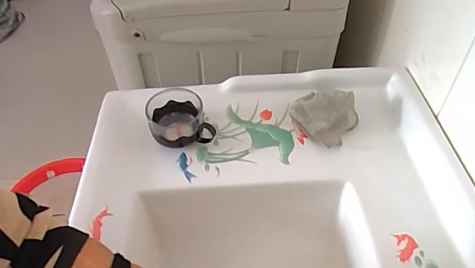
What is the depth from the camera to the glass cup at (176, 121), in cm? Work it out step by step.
Edges: (148, 128), (215, 128)
Actual span across the view ≈ 9.2 cm
Span in pixels = 215 - 148 = 67 px
Focal length ≈ 380 px
Distance from the camera = focal length * actual span / span in pixels = 380 * 9.2 / 67 = 52.2 cm
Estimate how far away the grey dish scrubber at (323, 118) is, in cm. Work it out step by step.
Edges: (290, 118), (358, 118)
Actual span across the view ≈ 9.8 cm
Span in pixels = 358 - 290 = 68 px
Distance from the camera = focal length * actual span / span in pixels = 380 * 9.8 / 68 = 54.8 cm
